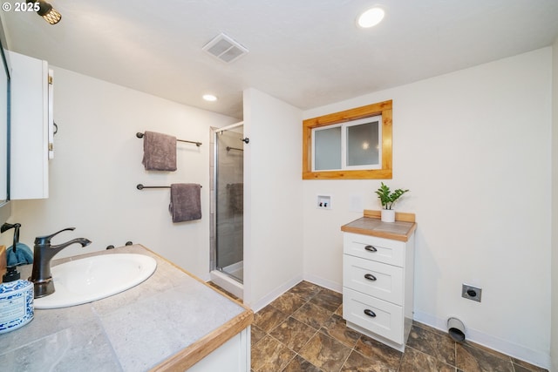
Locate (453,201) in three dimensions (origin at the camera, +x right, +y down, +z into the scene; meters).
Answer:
(1.47, 0.13, 1.71)

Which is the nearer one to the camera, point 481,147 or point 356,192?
point 481,147

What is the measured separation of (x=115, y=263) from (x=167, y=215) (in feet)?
3.65

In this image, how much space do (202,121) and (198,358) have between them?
2.43 metres

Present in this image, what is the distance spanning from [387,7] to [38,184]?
1903mm

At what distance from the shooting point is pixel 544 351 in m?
1.38

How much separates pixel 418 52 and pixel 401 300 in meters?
1.78

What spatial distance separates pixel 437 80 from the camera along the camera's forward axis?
177 centimetres

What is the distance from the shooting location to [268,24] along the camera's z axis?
119cm

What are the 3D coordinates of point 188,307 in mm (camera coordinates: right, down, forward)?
(-312, 423, 705)

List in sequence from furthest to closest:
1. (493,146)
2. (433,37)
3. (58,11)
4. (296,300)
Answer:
(296,300), (493,146), (433,37), (58,11)

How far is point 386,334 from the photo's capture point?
5.04 feet

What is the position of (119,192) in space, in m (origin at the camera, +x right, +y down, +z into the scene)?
(-1.47, 0.06, 1.87)

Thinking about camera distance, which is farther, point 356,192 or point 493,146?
point 356,192

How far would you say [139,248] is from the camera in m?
1.32

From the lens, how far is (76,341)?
561 mm

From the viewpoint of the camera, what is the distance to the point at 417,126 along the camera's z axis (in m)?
1.88

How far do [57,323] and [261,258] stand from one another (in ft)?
5.20

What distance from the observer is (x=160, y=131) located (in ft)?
7.06

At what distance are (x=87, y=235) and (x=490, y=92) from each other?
135 inches

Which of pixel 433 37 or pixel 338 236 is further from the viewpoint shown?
pixel 338 236

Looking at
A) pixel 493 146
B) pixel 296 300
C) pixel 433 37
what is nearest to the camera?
pixel 433 37

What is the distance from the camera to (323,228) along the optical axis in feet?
8.19
